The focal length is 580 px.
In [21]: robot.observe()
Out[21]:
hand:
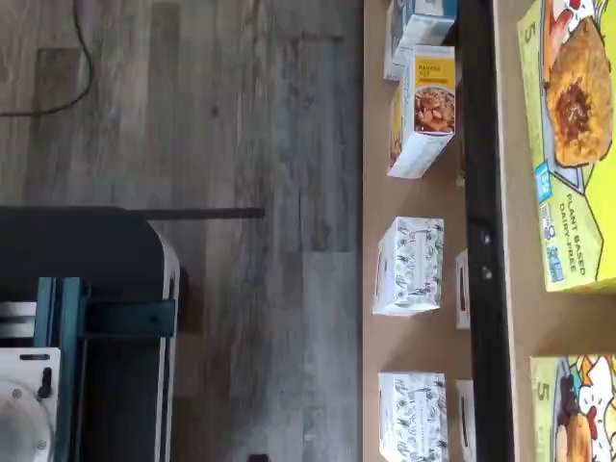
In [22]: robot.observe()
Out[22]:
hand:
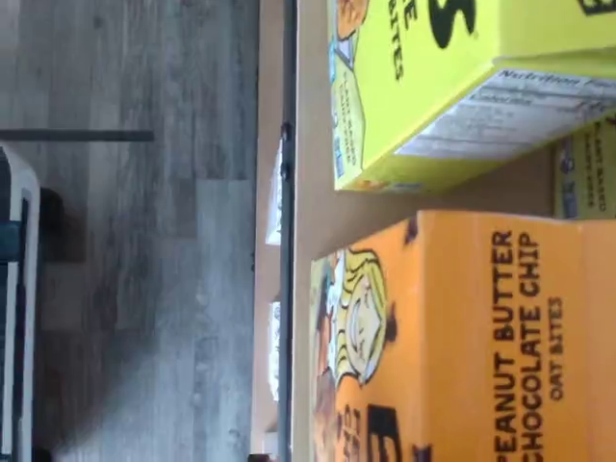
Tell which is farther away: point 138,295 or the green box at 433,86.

point 138,295

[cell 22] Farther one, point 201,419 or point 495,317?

point 201,419

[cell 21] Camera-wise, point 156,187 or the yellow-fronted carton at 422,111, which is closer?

the yellow-fronted carton at 422,111

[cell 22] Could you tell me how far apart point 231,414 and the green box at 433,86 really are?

87.0 cm

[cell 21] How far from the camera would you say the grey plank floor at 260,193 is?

105.3 cm

